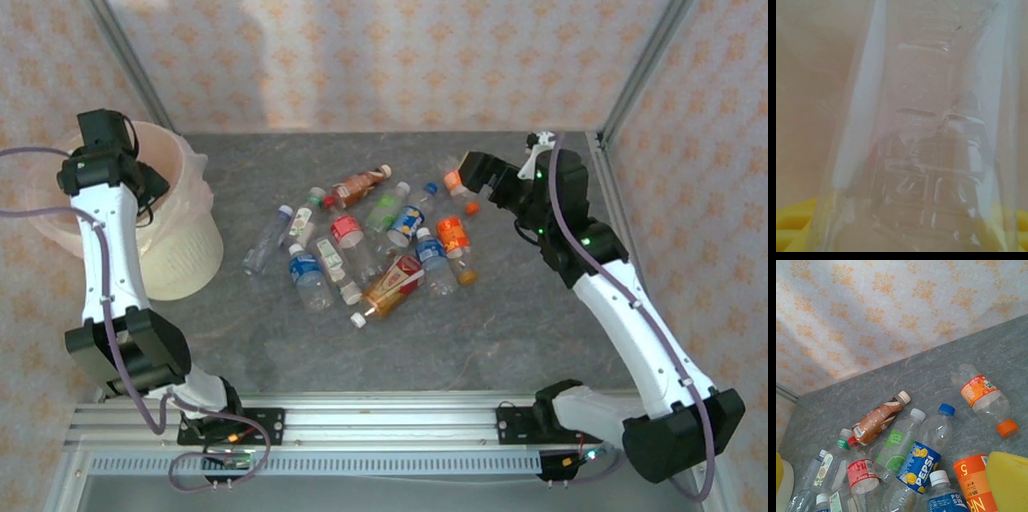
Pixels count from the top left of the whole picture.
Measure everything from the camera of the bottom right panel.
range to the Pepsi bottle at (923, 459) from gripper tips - 12 inches
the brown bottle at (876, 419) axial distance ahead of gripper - 13 inches
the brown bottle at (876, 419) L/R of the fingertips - left
